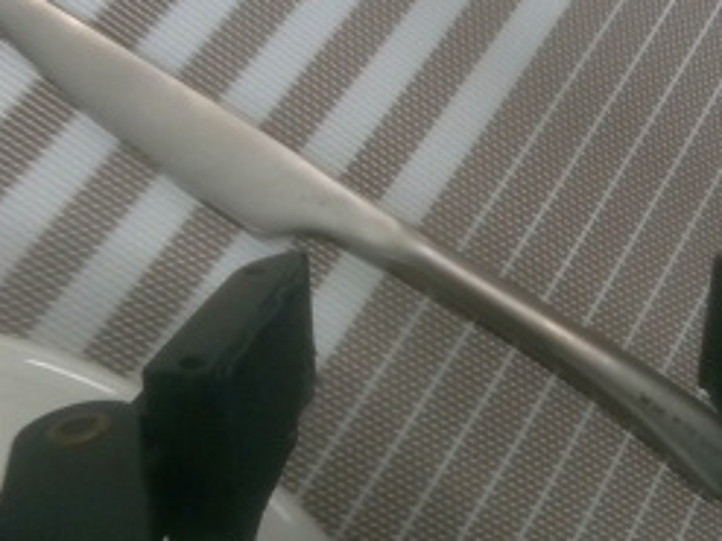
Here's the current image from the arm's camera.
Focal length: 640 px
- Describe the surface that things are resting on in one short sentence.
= Things are resting on a woven brown and white striped placemat or cloth.
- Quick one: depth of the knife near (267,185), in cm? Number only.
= 16.9
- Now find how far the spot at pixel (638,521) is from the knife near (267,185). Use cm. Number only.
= 13.5
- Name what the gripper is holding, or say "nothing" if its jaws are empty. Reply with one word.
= Nothing
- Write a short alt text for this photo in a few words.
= Metal table knife on striped woven mat
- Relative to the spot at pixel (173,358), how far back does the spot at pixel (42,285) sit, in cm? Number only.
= 9.0
